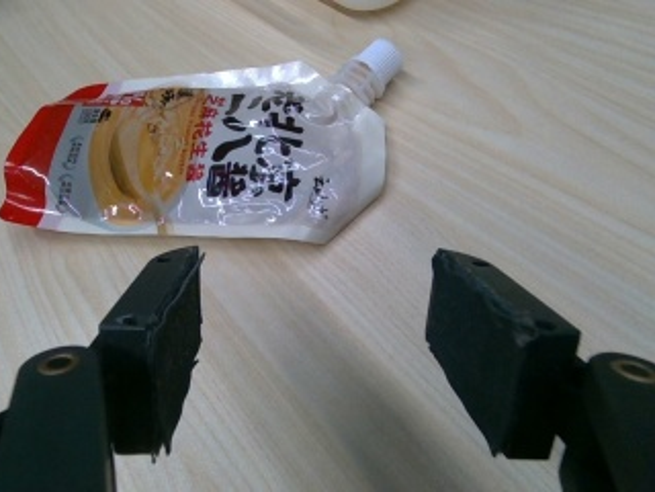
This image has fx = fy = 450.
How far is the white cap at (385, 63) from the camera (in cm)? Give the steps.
Real size ≈ 1.6 cm
Opposite edges: (369, 47), (395, 73)
Size in pixels = √((395 − 369)² + (73 − 47)²) = 37 px
Distance = focal length × real size / size in pixels = 450 × 1.6 / 37 = 19.5 cm
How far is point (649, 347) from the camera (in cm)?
12.8
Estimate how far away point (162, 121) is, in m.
0.19
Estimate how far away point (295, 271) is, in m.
0.16
